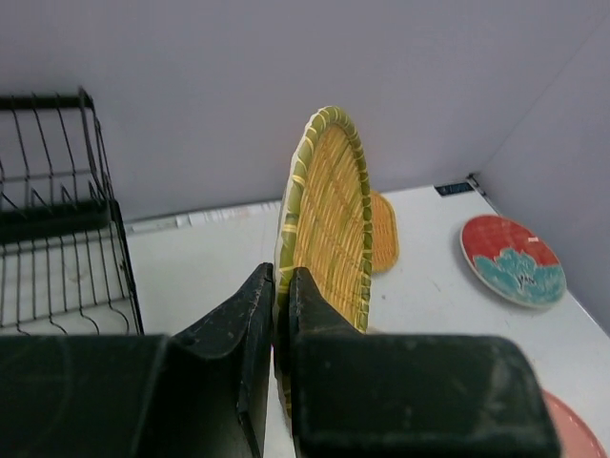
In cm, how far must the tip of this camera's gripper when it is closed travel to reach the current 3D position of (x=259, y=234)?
50.5

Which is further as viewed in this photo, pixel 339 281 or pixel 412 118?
pixel 412 118

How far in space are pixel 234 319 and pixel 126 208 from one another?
58.1 cm

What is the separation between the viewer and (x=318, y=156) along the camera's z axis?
0.17 metres

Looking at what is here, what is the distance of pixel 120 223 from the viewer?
563 millimetres

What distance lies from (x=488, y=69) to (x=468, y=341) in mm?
758

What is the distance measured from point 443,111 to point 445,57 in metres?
0.12

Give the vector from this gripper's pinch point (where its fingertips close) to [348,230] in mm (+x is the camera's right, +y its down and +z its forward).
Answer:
(36, -18, 78)

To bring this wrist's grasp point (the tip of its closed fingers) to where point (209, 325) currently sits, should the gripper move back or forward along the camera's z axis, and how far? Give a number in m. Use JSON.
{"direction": "back", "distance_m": 0.063}

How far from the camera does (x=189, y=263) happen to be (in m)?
0.58

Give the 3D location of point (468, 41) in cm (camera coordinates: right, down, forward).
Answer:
(27.0, -30.2, 58.7)

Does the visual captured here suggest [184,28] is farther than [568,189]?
No

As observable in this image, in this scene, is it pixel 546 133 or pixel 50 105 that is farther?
pixel 546 133

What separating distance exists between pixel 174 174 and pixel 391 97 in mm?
377

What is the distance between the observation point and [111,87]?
44.4 centimetres

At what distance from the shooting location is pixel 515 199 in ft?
2.81

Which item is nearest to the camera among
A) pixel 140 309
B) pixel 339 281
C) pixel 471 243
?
pixel 339 281

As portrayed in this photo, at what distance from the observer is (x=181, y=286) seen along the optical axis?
0.56 metres

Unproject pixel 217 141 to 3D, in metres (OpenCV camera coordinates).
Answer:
(-0.122, -0.138, 0.569)

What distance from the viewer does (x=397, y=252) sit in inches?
26.14

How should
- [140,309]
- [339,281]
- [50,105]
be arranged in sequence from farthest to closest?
[140,309] > [50,105] > [339,281]

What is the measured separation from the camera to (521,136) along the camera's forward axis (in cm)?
82.1

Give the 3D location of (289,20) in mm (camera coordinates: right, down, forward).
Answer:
(-11, -262, 460)

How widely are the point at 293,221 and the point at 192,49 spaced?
0.40 m

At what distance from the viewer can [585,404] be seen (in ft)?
1.91

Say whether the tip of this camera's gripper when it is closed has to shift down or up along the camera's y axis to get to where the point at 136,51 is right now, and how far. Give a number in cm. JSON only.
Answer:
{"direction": "up", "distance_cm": 22.4}

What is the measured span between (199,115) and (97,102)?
0.419ft
